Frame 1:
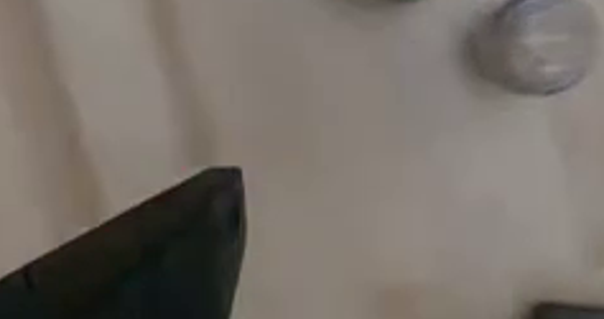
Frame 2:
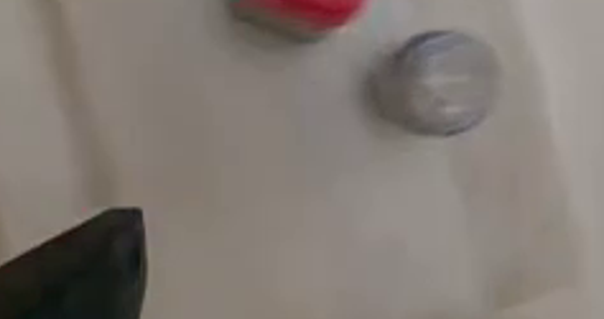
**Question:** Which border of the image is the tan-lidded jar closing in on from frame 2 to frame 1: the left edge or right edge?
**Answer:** right edge

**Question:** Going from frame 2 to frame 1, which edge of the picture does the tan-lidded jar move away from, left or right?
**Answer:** left

